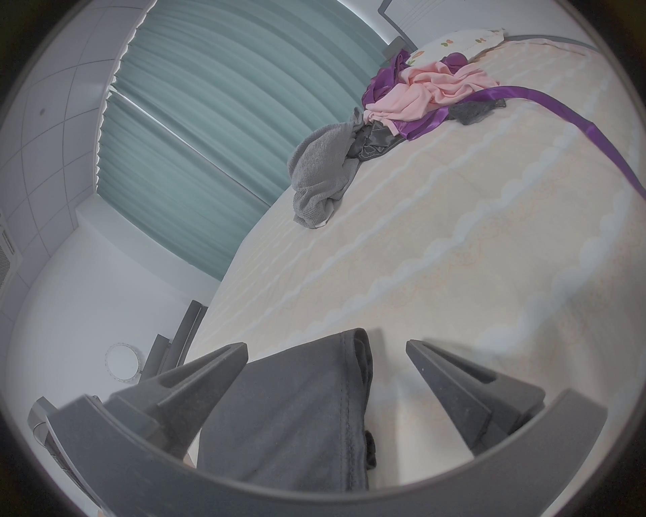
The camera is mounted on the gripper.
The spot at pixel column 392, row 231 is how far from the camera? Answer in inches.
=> 6.6 in.
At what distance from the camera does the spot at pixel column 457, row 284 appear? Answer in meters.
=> 0.094 m.
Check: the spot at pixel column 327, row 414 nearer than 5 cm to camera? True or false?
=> False.
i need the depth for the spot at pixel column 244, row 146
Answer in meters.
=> 1.249 m.
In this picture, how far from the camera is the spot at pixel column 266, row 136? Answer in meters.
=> 1.204 m.
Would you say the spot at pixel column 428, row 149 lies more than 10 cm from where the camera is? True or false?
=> True.
